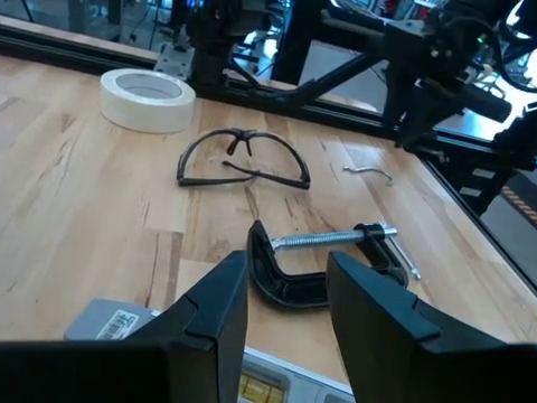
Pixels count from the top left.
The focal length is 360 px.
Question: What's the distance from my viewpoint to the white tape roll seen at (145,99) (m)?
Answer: 0.422 m

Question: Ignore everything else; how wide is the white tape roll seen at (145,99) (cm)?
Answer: 10.8 cm

